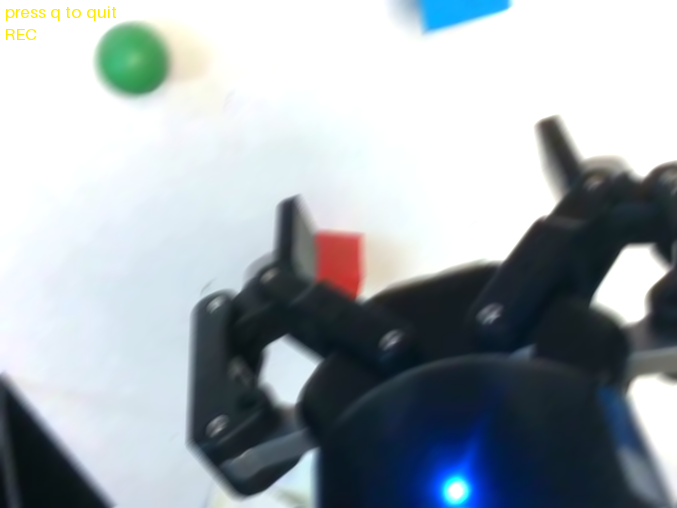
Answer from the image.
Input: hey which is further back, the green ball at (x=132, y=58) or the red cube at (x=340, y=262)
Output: the red cube
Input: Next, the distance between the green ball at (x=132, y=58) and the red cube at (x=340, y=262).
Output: around 20.0 centimeters
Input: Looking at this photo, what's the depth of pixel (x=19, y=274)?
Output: around 57.4 centimeters
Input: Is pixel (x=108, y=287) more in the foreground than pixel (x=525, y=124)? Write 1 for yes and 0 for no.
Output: 0
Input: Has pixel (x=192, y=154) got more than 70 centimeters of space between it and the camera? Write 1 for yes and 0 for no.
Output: 0
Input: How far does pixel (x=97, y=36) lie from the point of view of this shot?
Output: around 44.8 centimeters
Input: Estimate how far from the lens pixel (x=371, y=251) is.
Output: around 55.4 centimeters
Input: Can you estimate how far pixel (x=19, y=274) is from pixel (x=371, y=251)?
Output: around 29.3 centimeters
